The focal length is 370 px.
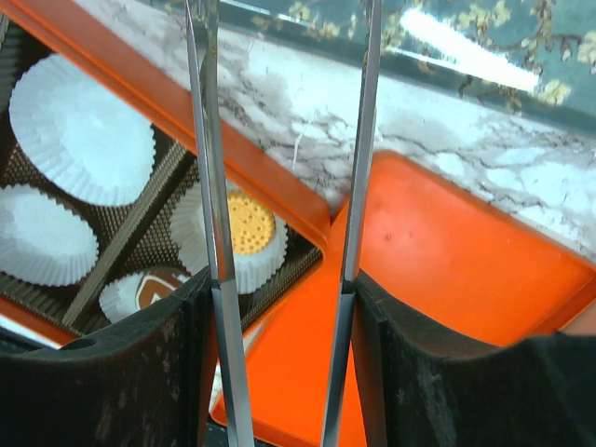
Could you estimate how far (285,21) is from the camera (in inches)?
8.09

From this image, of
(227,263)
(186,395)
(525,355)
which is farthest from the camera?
(227,263)

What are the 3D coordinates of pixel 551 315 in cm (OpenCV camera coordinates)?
(20.3, 7.2, 29.2)

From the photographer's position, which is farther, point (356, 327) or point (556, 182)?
point (556, 182)

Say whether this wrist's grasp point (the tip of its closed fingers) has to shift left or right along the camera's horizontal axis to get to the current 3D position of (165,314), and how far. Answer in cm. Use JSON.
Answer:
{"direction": "left", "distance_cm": 2.9}

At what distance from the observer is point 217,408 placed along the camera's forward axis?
1.242ft

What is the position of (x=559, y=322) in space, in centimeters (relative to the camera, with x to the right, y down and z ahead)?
(20.5, 7.7, 28.6)

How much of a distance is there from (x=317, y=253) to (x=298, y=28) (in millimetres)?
131

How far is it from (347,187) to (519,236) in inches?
5.11

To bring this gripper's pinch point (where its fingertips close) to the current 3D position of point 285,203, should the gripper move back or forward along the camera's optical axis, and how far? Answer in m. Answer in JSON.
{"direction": "forward", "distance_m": 0.063}

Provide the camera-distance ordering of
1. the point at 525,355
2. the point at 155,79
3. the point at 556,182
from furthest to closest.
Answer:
the point at 556,182 → the point at 155,79 → the point at 525,355

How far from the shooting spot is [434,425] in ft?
0.198

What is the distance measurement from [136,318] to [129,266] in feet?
0.713

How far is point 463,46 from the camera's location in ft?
0.672

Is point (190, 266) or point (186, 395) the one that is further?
point (190, 266)

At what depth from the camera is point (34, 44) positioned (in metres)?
0.202

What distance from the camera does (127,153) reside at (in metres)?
0.248

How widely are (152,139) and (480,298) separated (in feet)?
0.894

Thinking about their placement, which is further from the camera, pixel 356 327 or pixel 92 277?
pixel 92 277

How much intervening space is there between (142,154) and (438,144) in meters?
0.197

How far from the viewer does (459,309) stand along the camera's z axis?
0.298 m

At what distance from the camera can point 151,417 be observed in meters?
0.077

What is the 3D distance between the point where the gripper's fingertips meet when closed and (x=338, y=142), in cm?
12.4

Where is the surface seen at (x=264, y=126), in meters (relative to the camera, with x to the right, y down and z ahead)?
(-0.024, -0.066, 0.241)

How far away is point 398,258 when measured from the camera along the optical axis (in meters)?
0.279

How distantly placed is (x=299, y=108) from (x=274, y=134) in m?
0.024

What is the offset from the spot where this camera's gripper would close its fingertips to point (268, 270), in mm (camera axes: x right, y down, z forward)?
(-18, 13, 122)
